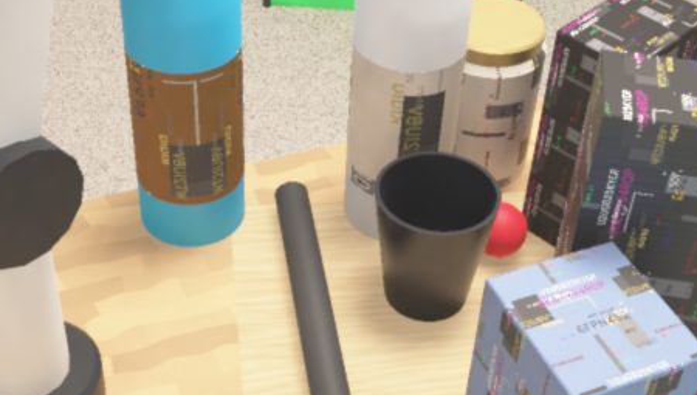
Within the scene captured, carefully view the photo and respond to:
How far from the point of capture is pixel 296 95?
8.126ft

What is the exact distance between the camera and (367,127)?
2.556 feet

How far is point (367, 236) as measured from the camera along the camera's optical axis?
840 millimetres

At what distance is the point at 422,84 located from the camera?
2.442 ft

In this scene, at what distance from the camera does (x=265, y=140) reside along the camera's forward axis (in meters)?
2.36

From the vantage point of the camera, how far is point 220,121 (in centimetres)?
76.1

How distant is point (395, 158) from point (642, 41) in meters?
0.18

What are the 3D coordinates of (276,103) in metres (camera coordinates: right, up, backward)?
(-0.152, 0.200, -2.453)

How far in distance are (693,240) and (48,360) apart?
0.36 metres

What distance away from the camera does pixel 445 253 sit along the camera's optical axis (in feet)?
2.37

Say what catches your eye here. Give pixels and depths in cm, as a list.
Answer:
- cup [437,203]: 79.0 cm

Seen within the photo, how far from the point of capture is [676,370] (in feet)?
1.60

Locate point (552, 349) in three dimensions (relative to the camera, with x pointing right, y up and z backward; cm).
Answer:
(8.6, -6.4, -48.8)
